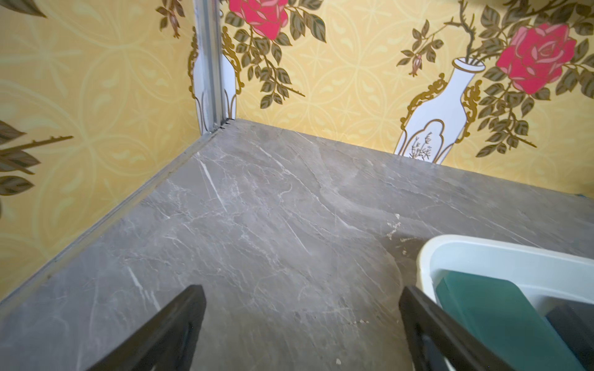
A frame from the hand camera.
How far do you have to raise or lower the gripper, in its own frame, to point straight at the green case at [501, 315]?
Move the gripper 3.4in down.
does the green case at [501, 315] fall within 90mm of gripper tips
no
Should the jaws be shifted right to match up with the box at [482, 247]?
yes
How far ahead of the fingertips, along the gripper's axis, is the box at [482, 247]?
That'd be 3.4in.
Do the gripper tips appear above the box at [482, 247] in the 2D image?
No.
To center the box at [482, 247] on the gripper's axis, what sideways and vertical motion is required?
Move 6.8in right and 2.1in down.
